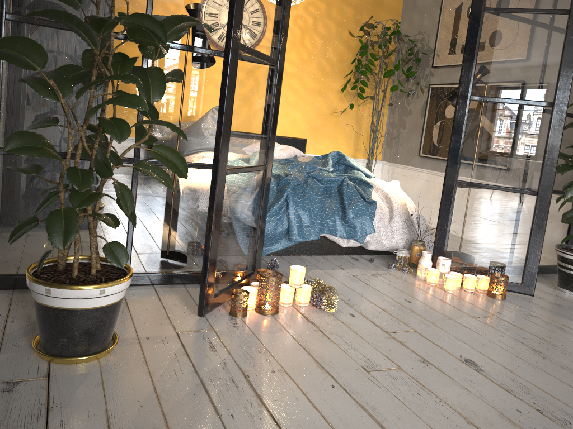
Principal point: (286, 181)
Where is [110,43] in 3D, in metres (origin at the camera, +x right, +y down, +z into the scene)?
(-0.63, -0.49, 1.78)

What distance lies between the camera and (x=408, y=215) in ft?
12.1

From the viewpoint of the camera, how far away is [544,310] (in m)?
2.91

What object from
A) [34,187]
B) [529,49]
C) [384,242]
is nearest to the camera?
[34,187]

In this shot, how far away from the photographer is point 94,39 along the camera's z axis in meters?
1.66

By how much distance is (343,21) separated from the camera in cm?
573

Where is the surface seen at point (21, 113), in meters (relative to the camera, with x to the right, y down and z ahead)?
(-1.17, -0.30, 2.19)

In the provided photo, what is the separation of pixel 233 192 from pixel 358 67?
148 inches

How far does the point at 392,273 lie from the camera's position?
10.8ft

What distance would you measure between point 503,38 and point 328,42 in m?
2.82

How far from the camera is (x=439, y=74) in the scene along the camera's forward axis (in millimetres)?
5403

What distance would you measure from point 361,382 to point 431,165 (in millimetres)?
3968

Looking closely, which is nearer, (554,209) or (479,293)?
(479,293)

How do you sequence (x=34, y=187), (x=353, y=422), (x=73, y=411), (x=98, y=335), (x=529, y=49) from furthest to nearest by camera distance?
(x=529, y=49) > (x=34, y=187) > (x=98, y=335) > (x=353, y=422) > (x=73, y=411)

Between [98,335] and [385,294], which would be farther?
[385,294]

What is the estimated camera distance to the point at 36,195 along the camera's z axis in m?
2.27

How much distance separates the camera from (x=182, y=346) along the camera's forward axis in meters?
1.93

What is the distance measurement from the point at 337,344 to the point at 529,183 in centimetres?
178

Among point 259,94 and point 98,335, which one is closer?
point 98,335

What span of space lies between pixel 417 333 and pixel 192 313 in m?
1.05

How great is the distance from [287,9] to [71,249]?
1621mm

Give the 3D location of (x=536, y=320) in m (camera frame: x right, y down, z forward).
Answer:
(1.37, 0.77, 2.72)

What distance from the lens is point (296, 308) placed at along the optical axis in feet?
8.08
